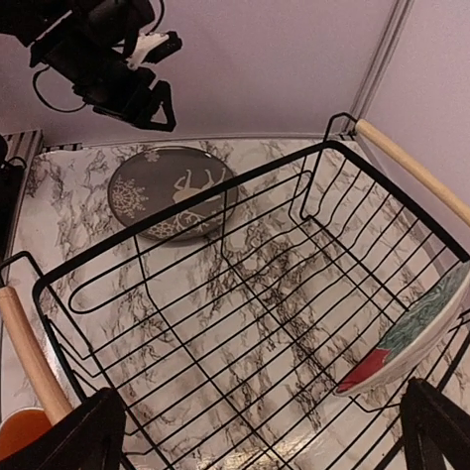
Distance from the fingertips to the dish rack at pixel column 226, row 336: thirty-four centimetres.
